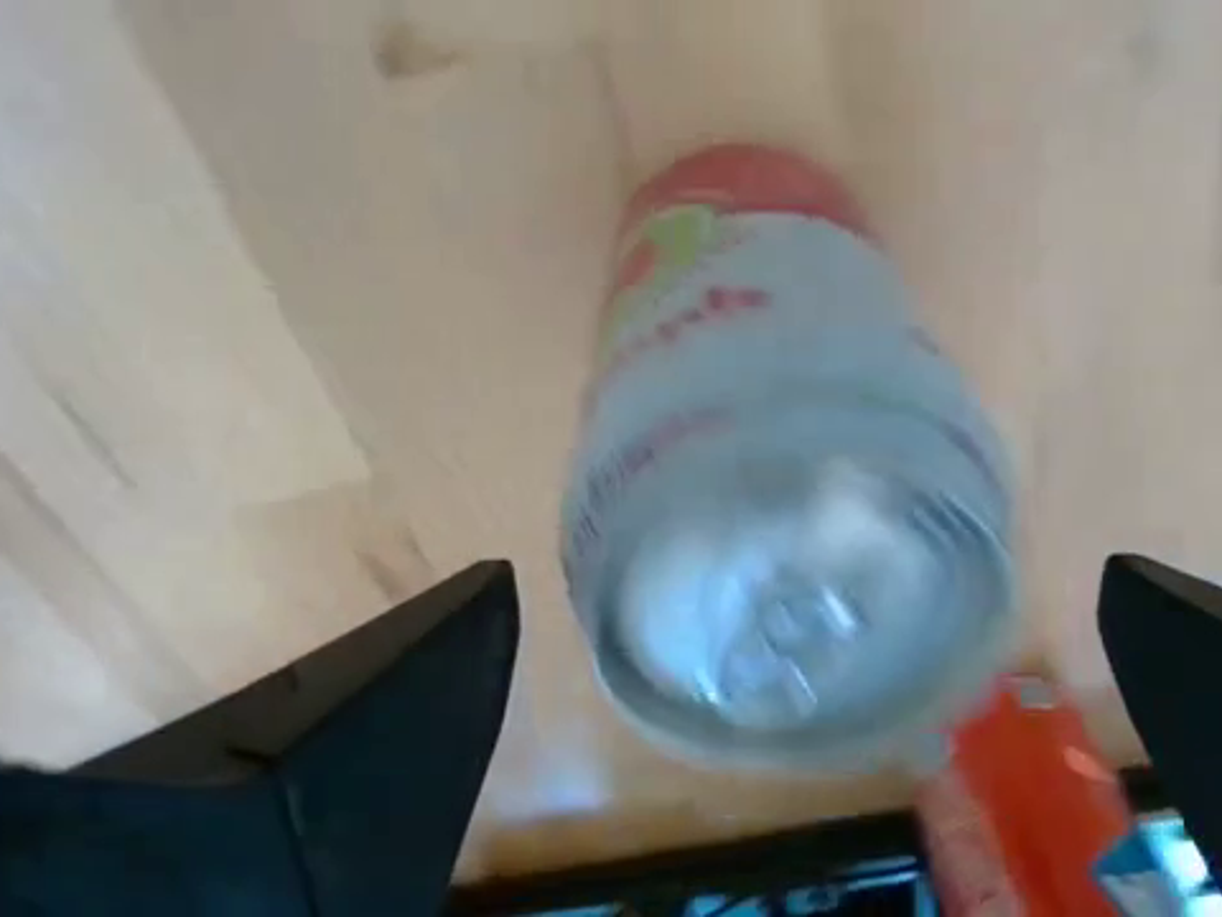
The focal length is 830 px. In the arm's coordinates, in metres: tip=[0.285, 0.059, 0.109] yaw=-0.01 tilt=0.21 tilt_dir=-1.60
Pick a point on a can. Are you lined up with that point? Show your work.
Can: pixel (790, 564)
Where the gripper would land: (814, 596)
Offset right in the picture ≈ -0.004 m
Offset up in the picture ≈ 0.010 m
Picture right, in the arm's axes = (cos(yaw), sin(yaw)) = (cos(-0.01), sin(-0.01)) = (1.000, -0.010)
Picture up, in the arm's axes = (-sin(yaw), cos(yaw)) = (0.010, 1.000)
Move = offset right × picture right + offset up × picture up = -0.004 × (1.000, -0.010) + 0.010 × (0.010, 1.000) = (-0.004, 0.010) m
Target = tip + move = (0.285, 0.059) + (-0.004, 0.010) = (0.281, 0.069) m
Length of the move = √((-0.004)² + 0.010²) = 0.011 m
Lined up (within 0.02 m)? 0.011 < 0.02, so yes
